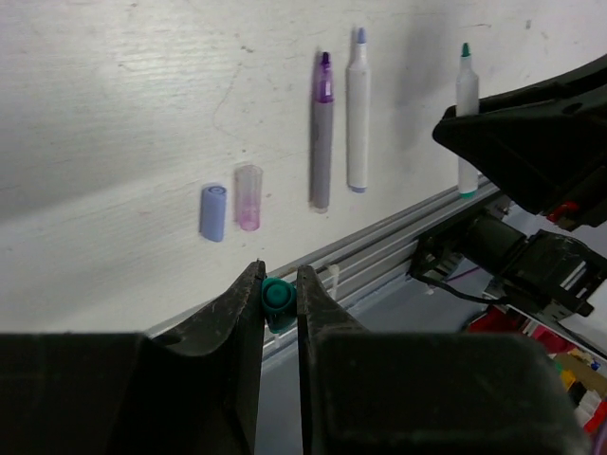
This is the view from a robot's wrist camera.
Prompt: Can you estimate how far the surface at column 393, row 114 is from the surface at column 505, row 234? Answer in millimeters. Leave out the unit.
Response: 261

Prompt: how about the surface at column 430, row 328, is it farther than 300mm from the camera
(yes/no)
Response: yes

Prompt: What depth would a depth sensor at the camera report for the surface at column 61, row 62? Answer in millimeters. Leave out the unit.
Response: 131

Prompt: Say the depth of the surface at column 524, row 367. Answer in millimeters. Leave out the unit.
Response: 32

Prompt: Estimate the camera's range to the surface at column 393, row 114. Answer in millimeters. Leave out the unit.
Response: 263

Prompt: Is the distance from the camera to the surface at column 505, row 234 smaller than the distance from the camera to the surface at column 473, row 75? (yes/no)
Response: no

